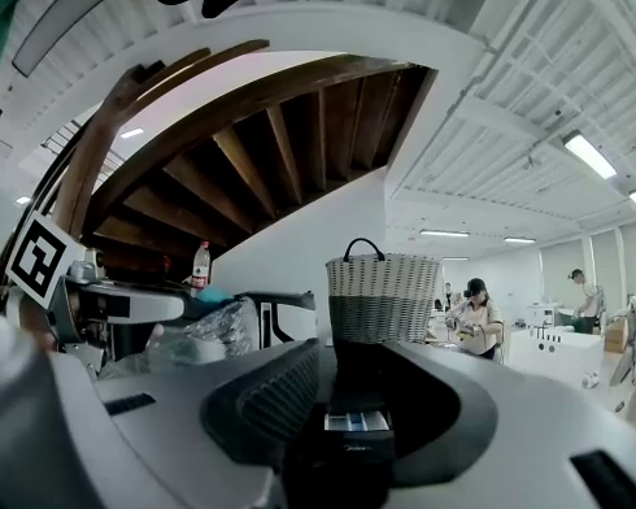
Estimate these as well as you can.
From where the picture was taken, the spot at pixel (x=240, y=266) is about 1941 mm away.
The z-distance from the camera to the spot at pixel (x=225, y=82) is 739 mm.
Comparing the spot at pixel (x=362, y=230) with the spot at pixel (x=234, y=304), the object at greater depth is the spot at pixel (x=362, y=230).
The vector from the spot at pixel (x=362, y=230) to the spot at pixel (x=373, y=221) has a length of 162 mm.
The spot at pixel (x=401, y=85) is at a depth of 1064 mm.
The scene depth at the spot at pixel (x=204, y=243) is 789 mm.
The depth of the spot at pixel (x=373, y=221) is 2014 mm.
As the crow flies, the spot at pixel (x=240, y=266) to the spot at pixel (x=401, y=85) is 2124 mm.
